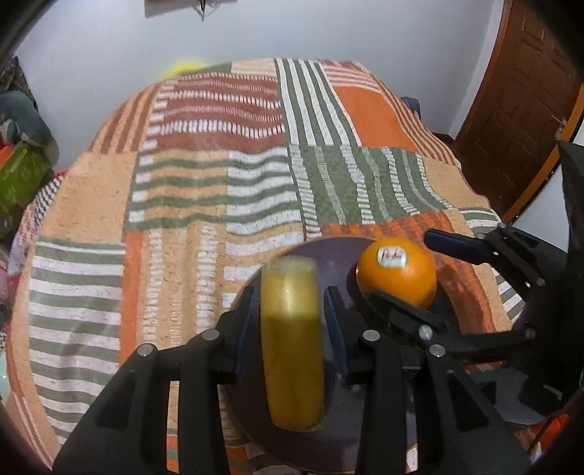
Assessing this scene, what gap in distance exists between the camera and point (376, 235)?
223 mm

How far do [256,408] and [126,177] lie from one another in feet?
0.878

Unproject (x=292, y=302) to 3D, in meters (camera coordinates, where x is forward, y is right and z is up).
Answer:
(0.098, 0.000, -0.030)

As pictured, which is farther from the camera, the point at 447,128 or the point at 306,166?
the point at 447,128

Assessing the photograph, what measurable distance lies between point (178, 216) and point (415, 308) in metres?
0.220

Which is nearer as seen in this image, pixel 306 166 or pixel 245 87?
pixel 306 166

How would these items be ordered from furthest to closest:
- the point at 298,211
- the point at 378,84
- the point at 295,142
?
the point at 378,84
the point at 295,142
the point at 298,211

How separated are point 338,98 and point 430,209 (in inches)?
9.73

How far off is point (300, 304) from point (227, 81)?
366 millimetres

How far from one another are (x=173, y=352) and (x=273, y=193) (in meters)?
0.186

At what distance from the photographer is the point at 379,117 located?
0.332 m

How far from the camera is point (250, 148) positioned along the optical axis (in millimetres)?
266

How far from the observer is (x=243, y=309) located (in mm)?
96

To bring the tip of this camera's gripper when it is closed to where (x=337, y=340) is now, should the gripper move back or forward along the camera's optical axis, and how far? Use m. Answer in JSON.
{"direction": "back", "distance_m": 0.046}

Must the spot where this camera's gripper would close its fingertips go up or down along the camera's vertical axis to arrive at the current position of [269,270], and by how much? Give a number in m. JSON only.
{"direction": "up", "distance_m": 0.018}

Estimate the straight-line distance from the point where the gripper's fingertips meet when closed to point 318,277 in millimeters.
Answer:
45

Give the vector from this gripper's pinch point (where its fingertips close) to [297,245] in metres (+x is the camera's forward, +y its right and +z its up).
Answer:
(0.056, 0.004, 0.027)

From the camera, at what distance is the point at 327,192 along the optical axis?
244 mm

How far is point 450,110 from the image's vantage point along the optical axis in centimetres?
136.1

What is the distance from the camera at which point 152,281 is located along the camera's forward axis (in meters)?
0.177

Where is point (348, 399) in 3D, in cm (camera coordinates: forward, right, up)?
(12.8, 4.1, -11.9)

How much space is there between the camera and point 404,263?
0.129 m

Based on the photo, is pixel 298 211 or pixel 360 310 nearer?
pixel 360 310

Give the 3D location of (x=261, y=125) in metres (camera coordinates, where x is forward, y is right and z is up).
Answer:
(0.288, -0.044, 0.156)

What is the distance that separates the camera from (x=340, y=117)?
313 mm

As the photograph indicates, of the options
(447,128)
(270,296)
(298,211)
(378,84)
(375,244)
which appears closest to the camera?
(270,296)

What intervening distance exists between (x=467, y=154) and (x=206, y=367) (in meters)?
2.272
